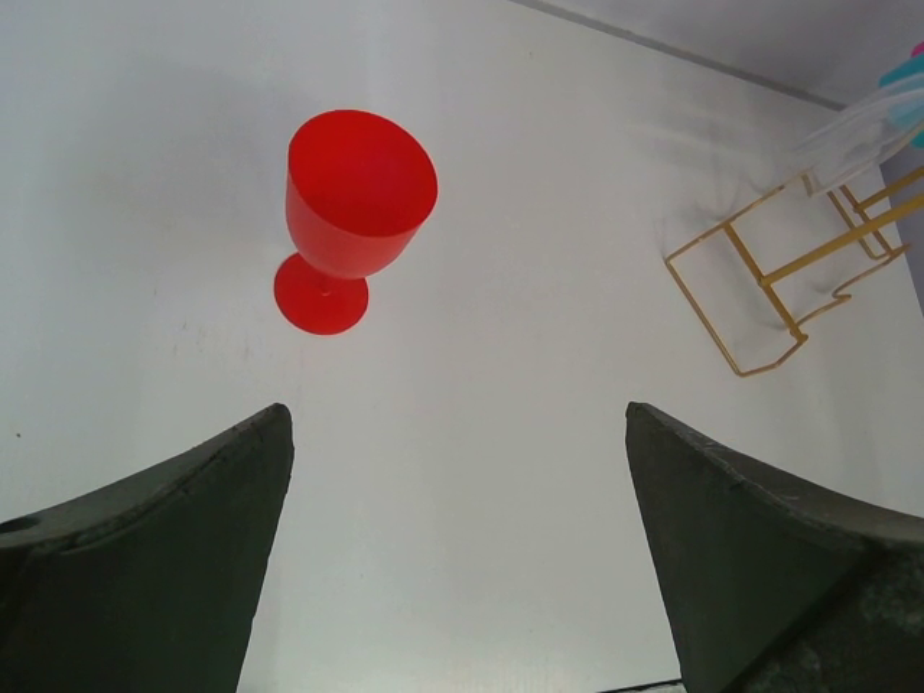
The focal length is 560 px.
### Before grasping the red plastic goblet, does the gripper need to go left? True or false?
True.

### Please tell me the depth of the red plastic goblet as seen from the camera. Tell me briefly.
Measured from the camera, the red plastic goblet is 0.343 meters away.

